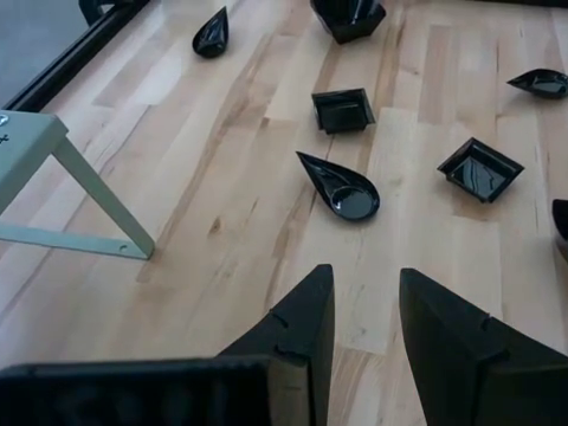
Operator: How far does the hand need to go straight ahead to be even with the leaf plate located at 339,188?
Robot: about 0.255 meters
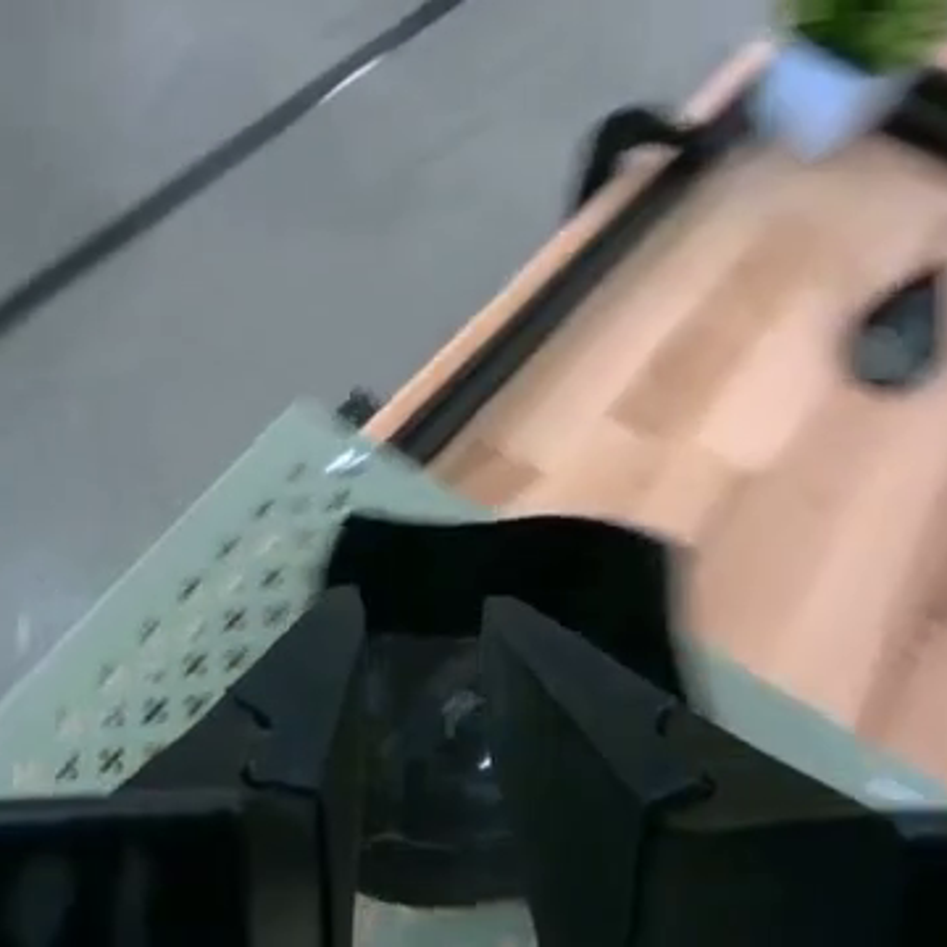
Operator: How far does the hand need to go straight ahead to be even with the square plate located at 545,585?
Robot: about 0.093 meters
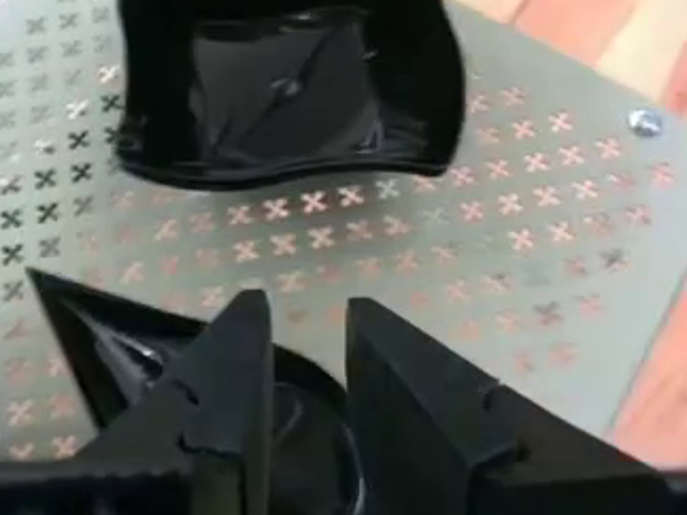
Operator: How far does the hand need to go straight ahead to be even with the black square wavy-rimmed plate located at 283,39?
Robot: about 0.127 meters
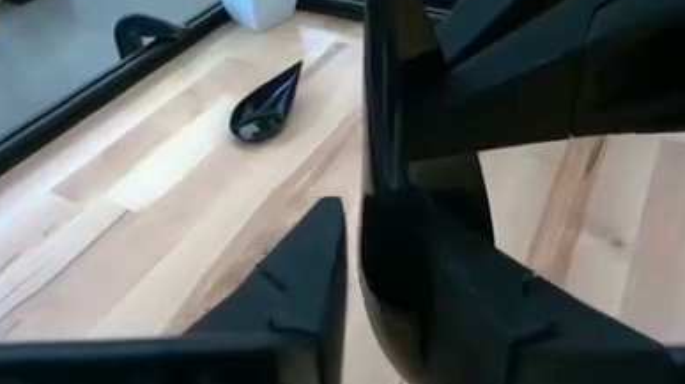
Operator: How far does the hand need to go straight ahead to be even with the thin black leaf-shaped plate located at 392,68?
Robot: about 0.006 meters
